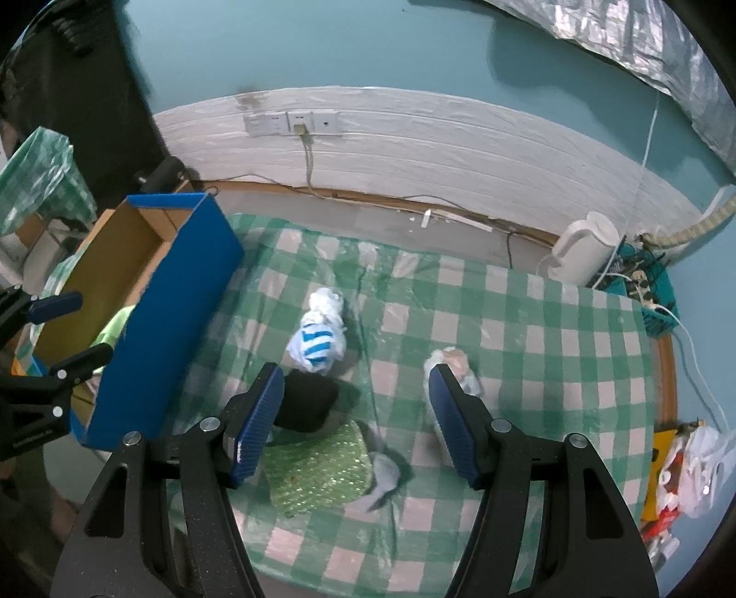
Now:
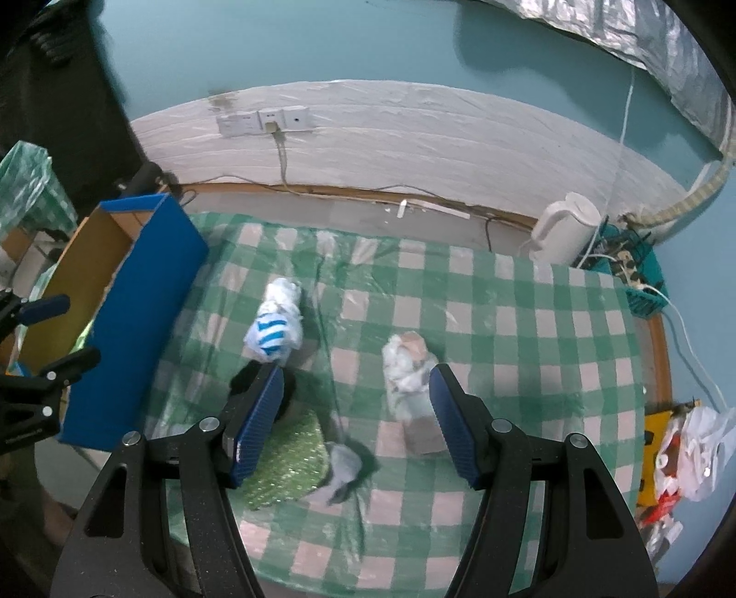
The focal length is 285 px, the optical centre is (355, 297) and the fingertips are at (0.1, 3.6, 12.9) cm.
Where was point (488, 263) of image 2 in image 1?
[521, 283]
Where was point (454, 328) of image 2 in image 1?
[488, 345]
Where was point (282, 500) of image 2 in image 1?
[318, 507]
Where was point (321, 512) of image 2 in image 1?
[357, 518]
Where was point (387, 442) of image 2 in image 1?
[422, 452]
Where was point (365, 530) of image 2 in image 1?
[398, 536]
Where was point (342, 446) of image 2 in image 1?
[383, 456]
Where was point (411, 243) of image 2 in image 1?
[450, 259]
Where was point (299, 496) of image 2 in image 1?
[340, 504]
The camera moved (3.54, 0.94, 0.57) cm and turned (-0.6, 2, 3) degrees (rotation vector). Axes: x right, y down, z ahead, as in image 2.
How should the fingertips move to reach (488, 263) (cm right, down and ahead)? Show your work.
Match in image 1: (521, 283)
Lens distortion: too large to triangulate
Estimated depth: about 31.2 cm
Right of the camera: about 15.8 cm
Down from the camera: about -4.0 cm
Offset = (right, down, depth) - fingertips = (15.8, -4.0, 31.2) - (0.1, 3.6, 12.9) = (15.7, -7.6, 18.3) cm
Between the fingers? no
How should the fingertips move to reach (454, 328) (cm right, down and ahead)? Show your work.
Match in image 1: (488, 345)
Lens distortion: too large to triangulate
Estimated depth: about 29.6 cm
Right of the camera: about 10.8 cm
Down from the camera: about 3.4 cm
Offset = (right, down, depth) - fingertips = (10.8, 3.4, 29.6) - (0.1, 3.6, 12.9) = (10.7, -0.2, 16.7) cm
Between the fingers? no
